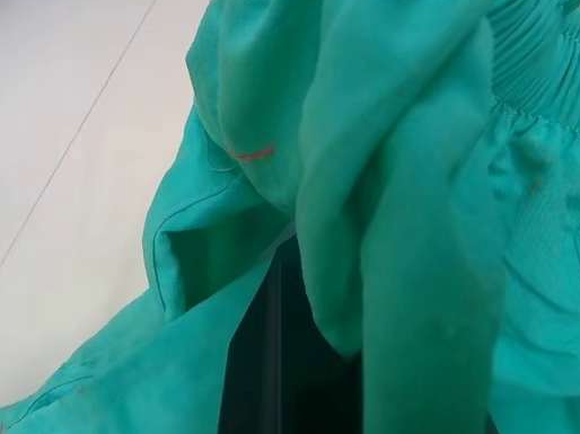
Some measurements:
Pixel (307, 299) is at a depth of 7 centimeters.
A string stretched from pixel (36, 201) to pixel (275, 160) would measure 26 centimeters.
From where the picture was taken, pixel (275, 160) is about 8 centimeters away.
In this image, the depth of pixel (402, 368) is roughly 7 centimeters.
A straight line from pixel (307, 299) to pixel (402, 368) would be 2 centimeters long.
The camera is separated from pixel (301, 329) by 7 centimeters.
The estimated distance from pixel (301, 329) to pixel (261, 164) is 3 centimeters.
